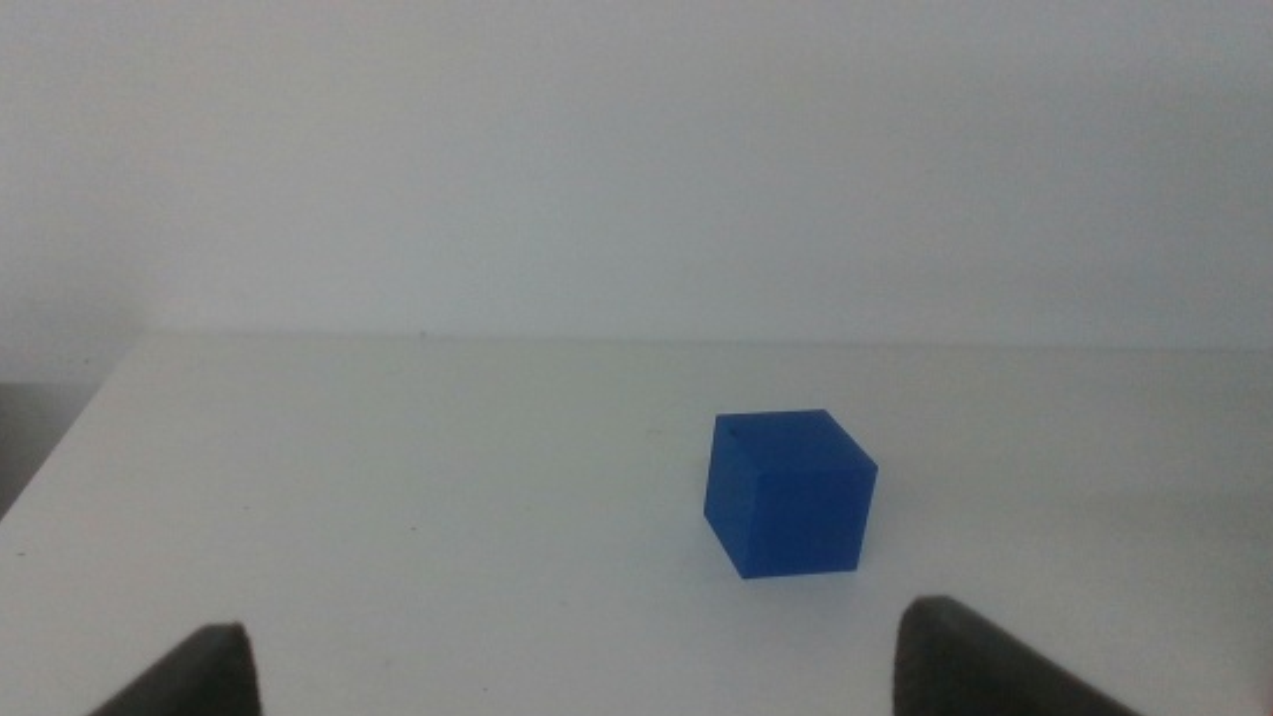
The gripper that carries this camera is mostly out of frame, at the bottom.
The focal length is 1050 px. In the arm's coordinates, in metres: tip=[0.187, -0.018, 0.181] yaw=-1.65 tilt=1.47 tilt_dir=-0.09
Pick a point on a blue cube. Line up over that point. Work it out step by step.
Blue cube: pixel (790, 491)
Where the gripper would land: below the picture
Offset right in the picture ≈ 0.099 m
Offset up in the picture ≈ 0.272 m
Picture right, in the arm's axes = (cos(yaw), sin(yaw)) = (cos(-1.65), sin(-1.65)) = (-0.079, -0.997)
Picture up, in the arm's axes = (-sin(yaw), cos(yaw)) = (0.997, -0.079)
Move = offset right × picture right + offset up × picture up = 0.099 × (-0.079, -0.997) + 0.272 × (0.997, -0.079) = (0.263, -0.120) m
Goal = tip + move = (0.187, -0.018) + (0.263, -0.120) = (0.450, -0.138) m
Distance to move = √(0.263² + (-0.120)²) = 0.289 m
Lined up to begin with (within 0.02 m)? 0.289 ≥ 0.02, so no
